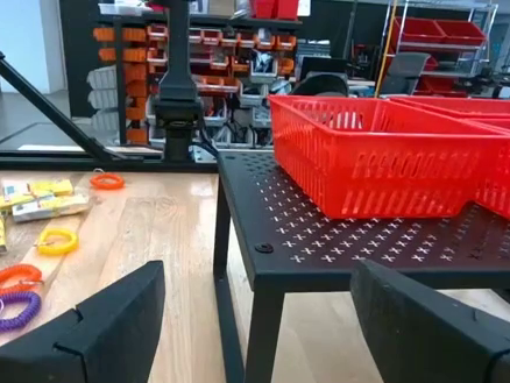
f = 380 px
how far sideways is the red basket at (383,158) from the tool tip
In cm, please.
Roughly 7.9 centimeters to the right for the red basket at (383,158).
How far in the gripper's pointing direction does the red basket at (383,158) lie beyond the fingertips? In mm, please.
I'd say 108 millimeters.
